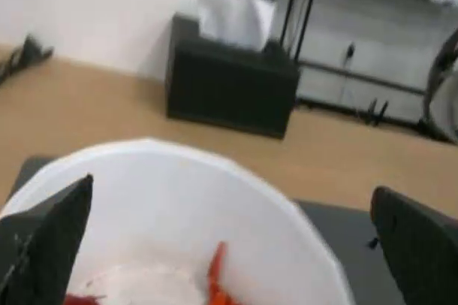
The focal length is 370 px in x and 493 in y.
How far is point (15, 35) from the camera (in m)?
0.631
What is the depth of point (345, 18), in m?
2.886
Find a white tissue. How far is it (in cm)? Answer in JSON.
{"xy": [239, 22], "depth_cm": 56.8}
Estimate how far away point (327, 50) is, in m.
2.998
